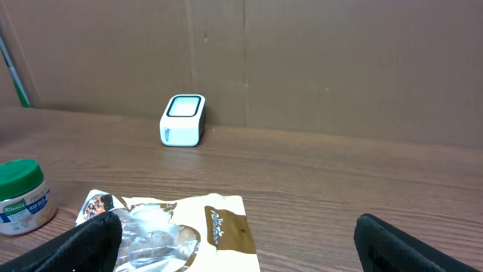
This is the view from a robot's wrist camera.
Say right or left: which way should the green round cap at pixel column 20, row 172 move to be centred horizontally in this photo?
Right.
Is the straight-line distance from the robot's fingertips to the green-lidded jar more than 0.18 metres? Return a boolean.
True
